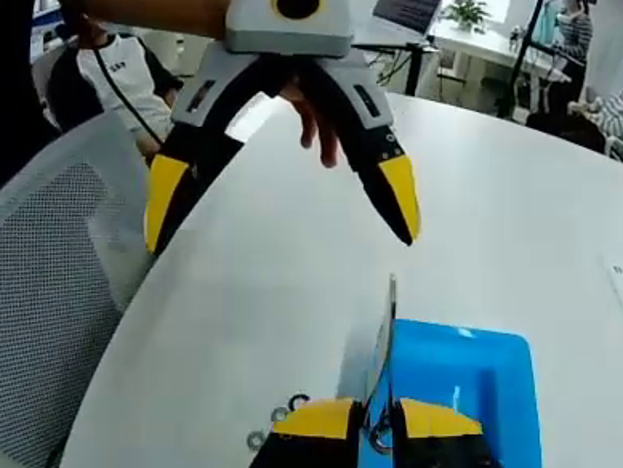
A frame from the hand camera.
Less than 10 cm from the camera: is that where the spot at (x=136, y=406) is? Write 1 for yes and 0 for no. 0
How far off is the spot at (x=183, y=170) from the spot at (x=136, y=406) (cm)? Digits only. 19.8
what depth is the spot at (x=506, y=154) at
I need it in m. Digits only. 0.558
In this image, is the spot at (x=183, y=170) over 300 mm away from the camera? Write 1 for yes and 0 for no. 0
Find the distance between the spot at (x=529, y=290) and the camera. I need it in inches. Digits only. 12.5
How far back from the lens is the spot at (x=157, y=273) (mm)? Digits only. 331
